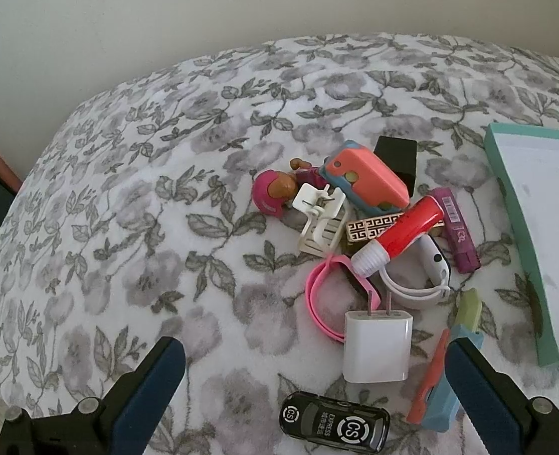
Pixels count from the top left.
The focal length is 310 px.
**Which is closest to the camera between pixel (542, 226) and pixel (508, 71)? Reply in plain English.**
That's pixel (542, 226).

**Which one is closer up, pixel (161, 46) or pixel (249, 135)? Reply in plain English.**
The closer one is pixel (249, 135).

**Distance of pixel (285, 385) from the lens? Reply in plain English.**
The camera is 20.0 centimeters from pixel (285, 385).

**In this picture, how far from the camera is pixel (273, 13)? Reply in plain English.**
Somewhere near 48.3 centimeters.

**Give the depth of pixel (233, 273) relative to the camera. Reply in plain English.**
The camera is 26.2 centimeters from pixel (233, 273).

**How far apart, point to point, are pixel (249, 135) and pixel (233, 273)? Reply in plain English.**
roughly 17.9 centimeters

